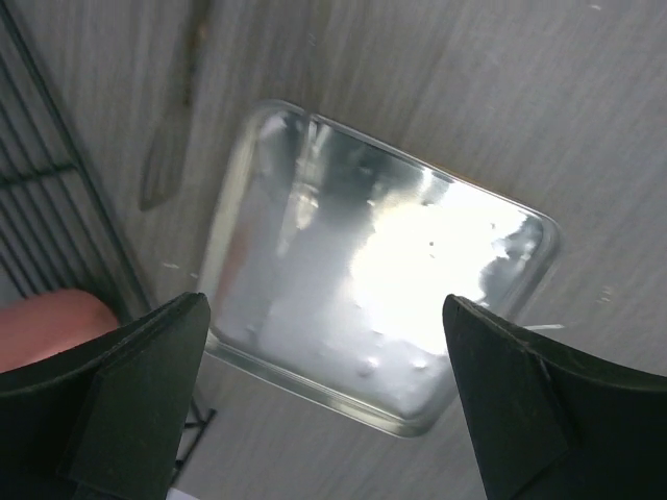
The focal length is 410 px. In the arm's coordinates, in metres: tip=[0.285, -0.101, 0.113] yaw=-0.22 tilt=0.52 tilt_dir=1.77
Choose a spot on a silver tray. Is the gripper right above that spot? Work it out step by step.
Silver tray: at (339, 252)
Going straight down, the gripper lands at: (364, 217)
Offset right in the picture ≈ -0.015 m
Offset up in the picture ≈ -0.024 m
Picture right, in the arm's axes = (cos(yaw), sin(yaw)) = (cos(-0.22), sin(-0.22)) = (0.976, -0.218)
Picture up, in the arm's axes = (-sin(yaw), cos(yaw)) = (0.218, 0.976)
Move = offset right × picture right + offset up × picture up = -0.015 × (0.976, -0.218) + (-0.024) × (0.218, 0.976) = (-0.020, -0.020) m
Goal = tip + move = (0.285, -0.101) + (-0.020, -0.020) = (0.265, -0.121) m
Distance to move = √((-0.020)² + (-0.020)²) = 0.028 m
Lined up (within 0.02 m)? 0.028 ≥ 0.02, so no
